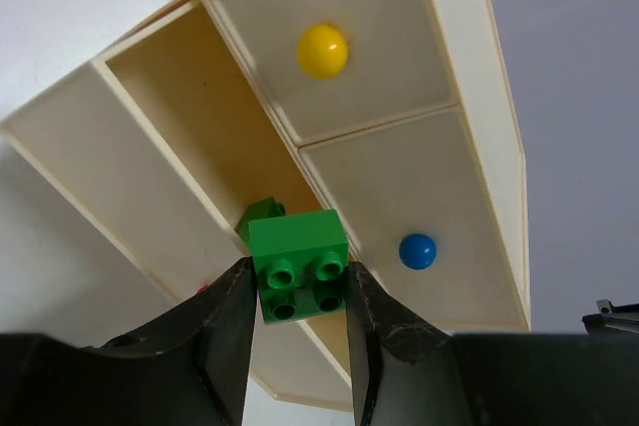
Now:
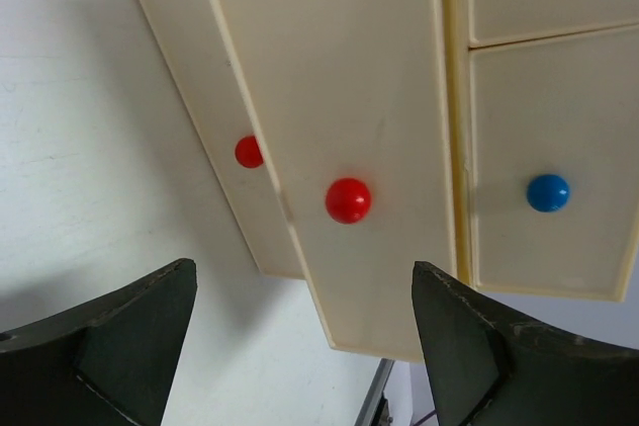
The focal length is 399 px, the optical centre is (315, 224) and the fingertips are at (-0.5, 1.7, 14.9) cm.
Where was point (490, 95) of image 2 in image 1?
[334, 179]
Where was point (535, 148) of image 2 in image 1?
[391, 215]
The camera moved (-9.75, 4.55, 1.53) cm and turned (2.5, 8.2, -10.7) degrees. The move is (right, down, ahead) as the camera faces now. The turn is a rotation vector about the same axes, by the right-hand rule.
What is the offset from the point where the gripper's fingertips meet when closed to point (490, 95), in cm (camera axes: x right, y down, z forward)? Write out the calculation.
Match in image 1: (334, 179)
Lens distortion: small
Without the rotation = (334, 179) rotated by (-2.5, -8.2, 10.7) degrees = (284, 195)
Disparity in x = 284 - 490 = -206 px
Pixels from centre = 284 - 315 = -31 px
Depth = (focal length · move right - pixels from centre · move ahead) / disparity = (399 · (-9.75) - (-31) · 1.53) / (-206) = (-3890.25 - (-47.43)) / (-206) = -3842.82 / (-206) = 18.7 cm
Right of the camera ≈ 8.3 cm
Down from the camera ≈ -6.1 cm
From the fingertips = (right, down, depth) - fingertips = (8.3, -6.1, 18.7) - (-0.5, 1.7, 14.9) = (8.8, -7.8, 3.8) cm
Is that point where the fingertips would close? no
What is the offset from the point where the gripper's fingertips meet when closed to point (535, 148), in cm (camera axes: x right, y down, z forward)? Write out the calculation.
Match in image 1: (391, 215)
Lens distortion: small
Without the rotation = (391, 215) rotated by (-2.5, -8.2, 10.7) degrees = (332, 241)
Disparity in x = 332 - 535 = -203 px
Pixels from centre = 332 - 315 = 17 px
Depth = (focal length · move right - pixels from centre · move ahead) / disparity = (399 · (-9.75) - 17 · 1.53) / (-203) = (-3890.25 - 26.01) / (-203) = -3916.26 / (-203) = 19.3 cm
Right of the camera ≈ 10.8 cm
Down from the camera ≈ -3.7 cm
From the fingertips = (right, down, depth) - fingertips = (10.8, -3.7, 19.3) - (-0.5, 1.7, 14.9) = (11.3, -5.4, 4.4) cm
Is that point where the fingertips would close? no
